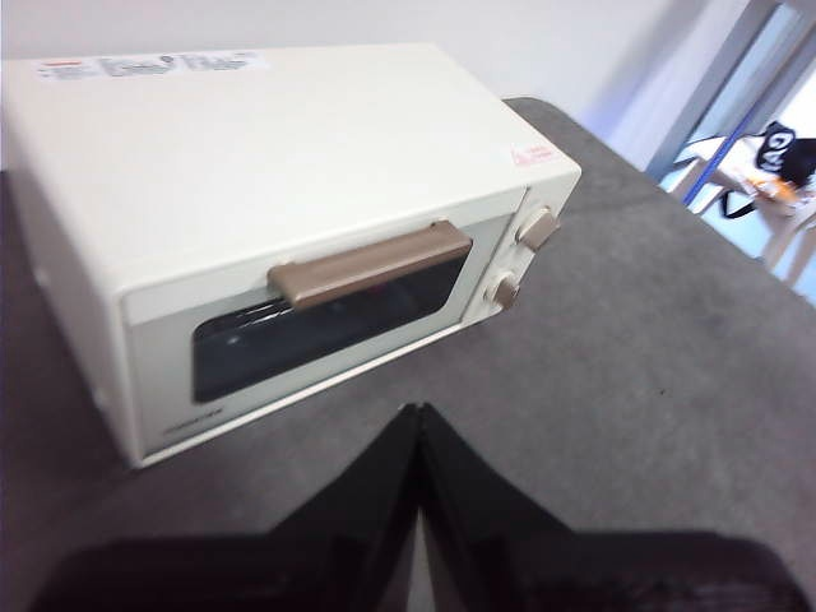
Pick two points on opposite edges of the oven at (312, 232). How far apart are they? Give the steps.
Physical span: about 27.0 cm
Opposite edges: (233, 51), (371, 367)
Apparent span = sqrt((371 - 233)^2 + (367 - 51)^2) = 345 px
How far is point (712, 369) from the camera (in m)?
0.662
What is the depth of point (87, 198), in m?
0.302
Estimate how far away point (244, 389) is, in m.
0.407
